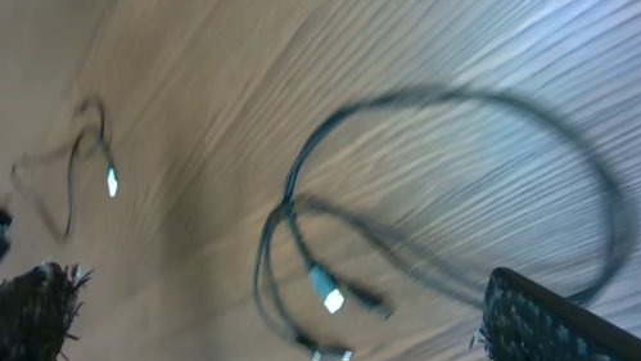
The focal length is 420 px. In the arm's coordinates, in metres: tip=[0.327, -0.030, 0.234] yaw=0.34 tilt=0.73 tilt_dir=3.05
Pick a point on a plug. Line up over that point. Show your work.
Plug: pixel (323, 283)
Spot straight below the gripper: (513, 145)
Gap right in the image ≈ -0.153 m
Gap up in the image ≈ -0.152 m
Image right, in the arm's axes = (cos(yaw), sin(yaw)) = (cos(0.34), sin(0.34)) = (0.943, 0.333)
Image up, in the arm's axes = (-sin(yaw), cos(yaw)) = (-0.333, 0.943)
Move = gap right × image right + gap up × image up = -0.153 × (0.943, 0.333) + (-0.152) × (-0.333, 0.943) = (-0.094, -0.194) m
New position = tip + move = (0.327, -0.030) + (-0.094, -0.194) = (0.233, -0.224) m
Length of the move = √((-0.094)² + (-0.194)²) = 0.216 m
Lined up to begin with (within 0.02 m)? 0.216 ≥ 0.02, so no
